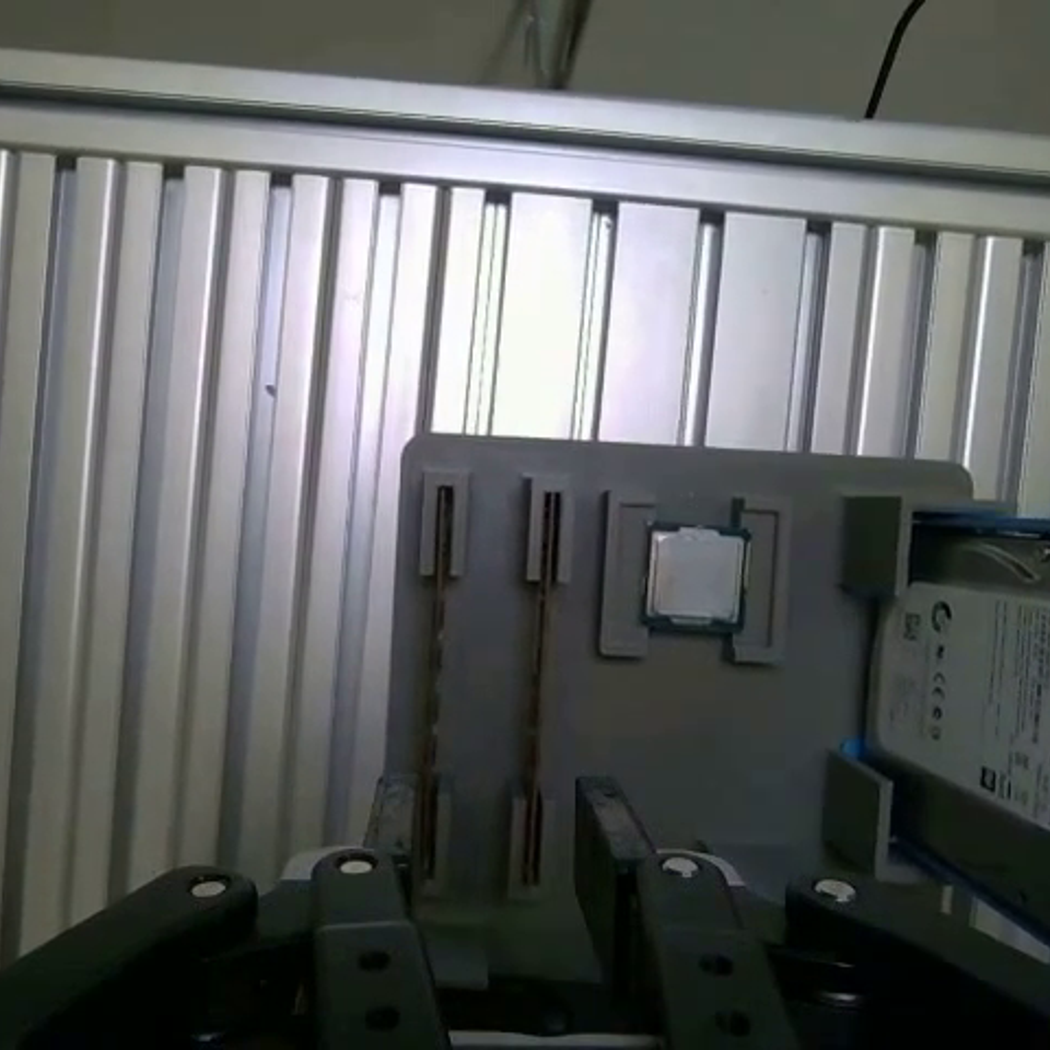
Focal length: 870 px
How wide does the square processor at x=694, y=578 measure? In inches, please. 1.3 in
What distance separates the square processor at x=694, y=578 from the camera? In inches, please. 11.7 in
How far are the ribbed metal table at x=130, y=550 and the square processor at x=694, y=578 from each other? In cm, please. 20.3 cm
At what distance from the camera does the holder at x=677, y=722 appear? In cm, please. 31.0 cm
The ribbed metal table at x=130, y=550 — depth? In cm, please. 31.7 cm
